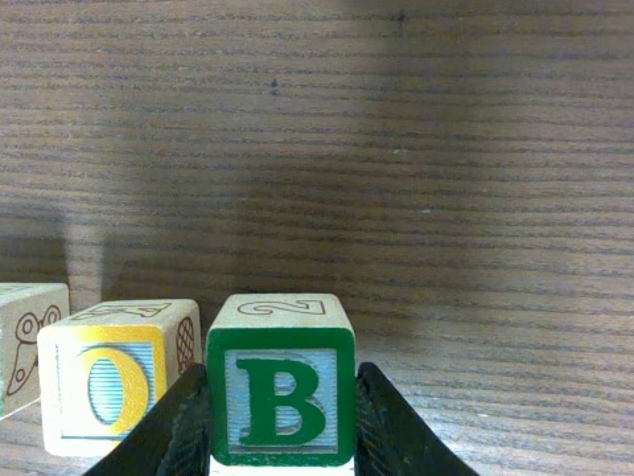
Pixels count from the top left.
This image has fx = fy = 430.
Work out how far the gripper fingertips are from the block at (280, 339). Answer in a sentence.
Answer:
The straight-line distance between the gripper tips and the block at (280, 339) is 1.9 cm.
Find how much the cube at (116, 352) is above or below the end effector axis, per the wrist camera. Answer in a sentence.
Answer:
In the eye-in-hand camera, the up/down gap between the gripper's aim and the cube at (116, 352) is 0.8 cm up.
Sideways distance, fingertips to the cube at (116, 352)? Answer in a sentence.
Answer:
Taken left-right from the claw, the cube at (116, 352) is located 3.4 cm to the left.
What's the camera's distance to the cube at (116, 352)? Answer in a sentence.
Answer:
The estimated depth of the cube at (116, 352) from the camera is 9.4 cm.
